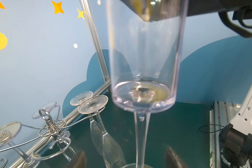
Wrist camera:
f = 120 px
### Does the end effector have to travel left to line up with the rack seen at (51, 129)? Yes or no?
Yes.

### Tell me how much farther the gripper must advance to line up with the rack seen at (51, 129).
Approx. 13.2 cm.

